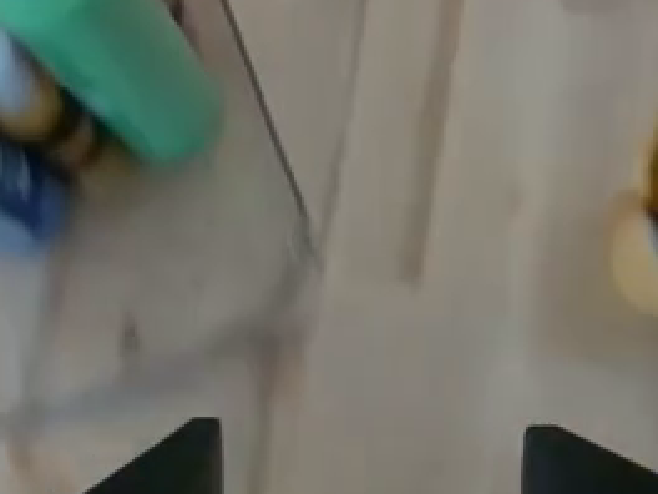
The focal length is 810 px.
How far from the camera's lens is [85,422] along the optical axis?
1.197 ft

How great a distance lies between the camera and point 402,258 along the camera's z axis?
36.5 cm

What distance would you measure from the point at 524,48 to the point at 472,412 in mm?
168

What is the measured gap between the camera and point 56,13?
0.255 meters

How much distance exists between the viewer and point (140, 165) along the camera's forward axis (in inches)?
15.39

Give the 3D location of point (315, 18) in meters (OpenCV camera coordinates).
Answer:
(-0.007, -0.109, 0.398)

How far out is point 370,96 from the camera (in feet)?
1.264

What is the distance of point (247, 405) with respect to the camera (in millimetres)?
358

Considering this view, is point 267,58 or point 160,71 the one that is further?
point 267,58

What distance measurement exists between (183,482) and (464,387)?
0.279 meters

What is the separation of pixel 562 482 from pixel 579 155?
11.63 inches

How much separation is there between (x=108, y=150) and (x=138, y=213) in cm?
3.2

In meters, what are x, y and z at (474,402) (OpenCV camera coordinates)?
(0.063, 0.067, 0.346)

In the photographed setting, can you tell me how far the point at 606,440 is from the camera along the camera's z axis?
1.104 feet

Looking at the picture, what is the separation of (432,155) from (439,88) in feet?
0.107

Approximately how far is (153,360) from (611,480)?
1.002 ft

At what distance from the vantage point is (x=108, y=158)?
0.385 m

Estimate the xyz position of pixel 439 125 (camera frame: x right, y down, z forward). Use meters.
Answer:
(0.050, -0.055, 0.378)

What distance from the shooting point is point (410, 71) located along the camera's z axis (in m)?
0.386

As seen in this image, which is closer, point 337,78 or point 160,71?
point 160,71
